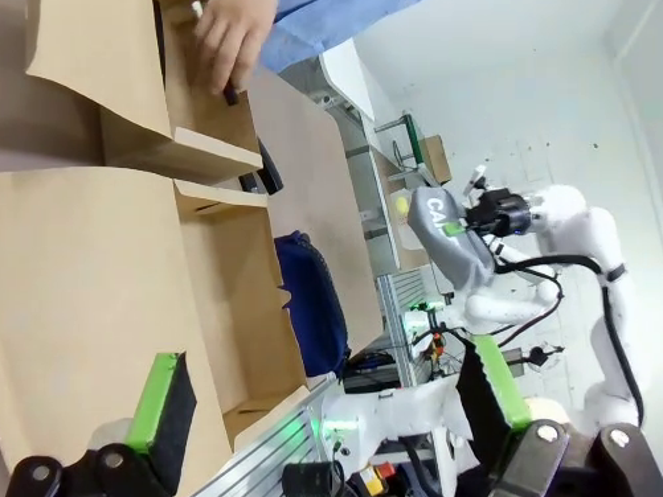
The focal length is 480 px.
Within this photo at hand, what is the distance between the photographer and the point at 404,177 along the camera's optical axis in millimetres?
2440

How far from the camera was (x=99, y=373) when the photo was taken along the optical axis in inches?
10.73

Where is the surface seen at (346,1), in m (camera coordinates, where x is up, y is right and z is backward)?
(0.438, 0.031, -0.779)

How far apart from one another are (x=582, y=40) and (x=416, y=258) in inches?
84.45

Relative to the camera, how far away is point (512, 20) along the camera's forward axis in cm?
263.4

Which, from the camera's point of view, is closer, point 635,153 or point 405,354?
point 405,354

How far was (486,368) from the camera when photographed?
12.1 cm

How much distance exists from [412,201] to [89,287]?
25.69 inches

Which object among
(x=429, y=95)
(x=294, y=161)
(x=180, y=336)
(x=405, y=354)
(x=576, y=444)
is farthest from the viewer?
(x=429, y=95)

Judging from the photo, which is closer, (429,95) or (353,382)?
(353,382)

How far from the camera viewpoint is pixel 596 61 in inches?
117.22

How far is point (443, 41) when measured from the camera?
2819 millimetres

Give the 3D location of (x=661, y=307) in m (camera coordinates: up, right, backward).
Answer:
(-0.424, 2.300, -2.784)

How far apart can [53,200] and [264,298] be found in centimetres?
32.4

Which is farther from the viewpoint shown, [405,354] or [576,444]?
[405,354]

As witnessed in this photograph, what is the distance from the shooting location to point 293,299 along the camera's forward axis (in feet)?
2.278

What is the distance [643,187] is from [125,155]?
342.9 cm

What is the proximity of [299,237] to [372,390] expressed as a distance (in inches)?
64.00

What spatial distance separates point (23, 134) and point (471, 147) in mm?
3280

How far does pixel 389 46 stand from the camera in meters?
2.815

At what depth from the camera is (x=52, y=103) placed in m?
0.367

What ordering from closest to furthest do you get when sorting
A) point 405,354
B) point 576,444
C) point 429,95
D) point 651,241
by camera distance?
point 576,444 → point 405,354 → point 651,241 → point 429,95

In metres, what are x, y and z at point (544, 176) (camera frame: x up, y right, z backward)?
(0.493, 1.498, -3.120)
